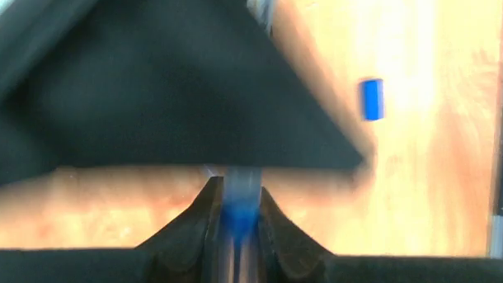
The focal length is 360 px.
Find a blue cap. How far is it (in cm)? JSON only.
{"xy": [373, 86], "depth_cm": 28.4}
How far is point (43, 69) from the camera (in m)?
0.081
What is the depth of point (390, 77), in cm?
29.0
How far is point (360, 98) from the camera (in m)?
0.299
